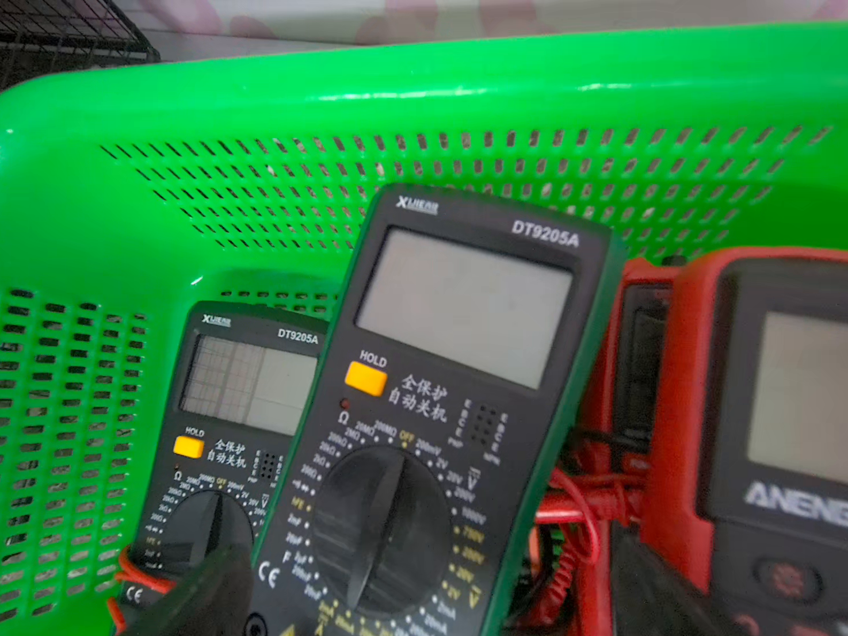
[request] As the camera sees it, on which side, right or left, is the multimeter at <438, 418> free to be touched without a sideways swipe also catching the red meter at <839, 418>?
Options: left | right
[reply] left
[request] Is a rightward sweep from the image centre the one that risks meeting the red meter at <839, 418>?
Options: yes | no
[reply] yes
